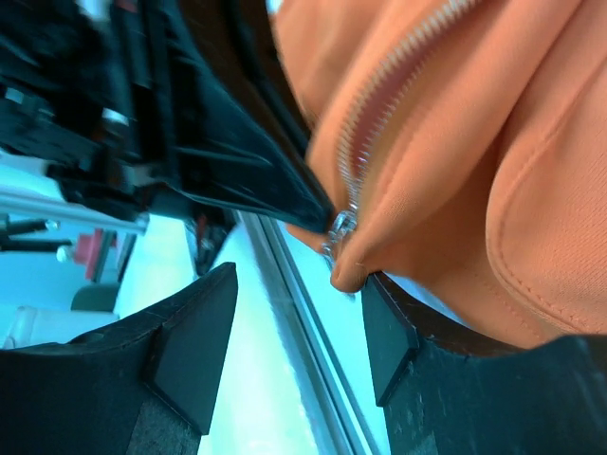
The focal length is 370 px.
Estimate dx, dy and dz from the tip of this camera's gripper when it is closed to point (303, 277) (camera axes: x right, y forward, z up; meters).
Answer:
(0.000, 0.107, -0.017)

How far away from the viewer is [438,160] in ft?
0.36

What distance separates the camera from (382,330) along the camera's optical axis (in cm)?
10.3

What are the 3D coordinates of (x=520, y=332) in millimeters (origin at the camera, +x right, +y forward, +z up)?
(72, 128, -37)

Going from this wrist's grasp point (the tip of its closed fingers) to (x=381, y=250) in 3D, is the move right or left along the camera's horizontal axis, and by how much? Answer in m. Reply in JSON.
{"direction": "right", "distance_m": 0.031}

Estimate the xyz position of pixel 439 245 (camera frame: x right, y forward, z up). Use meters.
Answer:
(0.050, 0.145, -0.008)

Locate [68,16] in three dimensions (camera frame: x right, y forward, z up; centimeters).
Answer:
(-12.6, 19.1, 10.8)

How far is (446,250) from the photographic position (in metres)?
0.15

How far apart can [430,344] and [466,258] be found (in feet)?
0.28

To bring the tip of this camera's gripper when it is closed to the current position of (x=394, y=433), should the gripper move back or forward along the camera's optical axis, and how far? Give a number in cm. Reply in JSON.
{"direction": "back", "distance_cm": 6.0}

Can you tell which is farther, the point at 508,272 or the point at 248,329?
the point at 248,329

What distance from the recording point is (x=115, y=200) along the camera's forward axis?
0.35 metres

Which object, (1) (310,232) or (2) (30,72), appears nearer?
(1) (310,232)

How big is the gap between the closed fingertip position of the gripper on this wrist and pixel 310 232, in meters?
0.02

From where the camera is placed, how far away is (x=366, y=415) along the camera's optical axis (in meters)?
0.18

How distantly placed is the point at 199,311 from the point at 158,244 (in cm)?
59.4

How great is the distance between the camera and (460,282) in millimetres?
146

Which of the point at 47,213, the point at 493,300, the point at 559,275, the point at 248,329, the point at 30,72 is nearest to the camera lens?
the point at 559,275

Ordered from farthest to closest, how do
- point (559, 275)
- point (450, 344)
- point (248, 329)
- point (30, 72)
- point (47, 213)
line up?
point (47, 213), point (248, 329), point (30, 72), point (559, 275), point (450, 344)

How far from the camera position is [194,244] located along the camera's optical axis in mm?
432

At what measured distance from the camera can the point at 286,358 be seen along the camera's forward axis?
9.57 inches

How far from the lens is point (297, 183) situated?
0.15 meters

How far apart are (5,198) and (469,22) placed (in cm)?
78.5

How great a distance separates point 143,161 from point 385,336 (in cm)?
14.3

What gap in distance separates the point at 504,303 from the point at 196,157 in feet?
0.48

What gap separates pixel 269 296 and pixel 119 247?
93.3cm
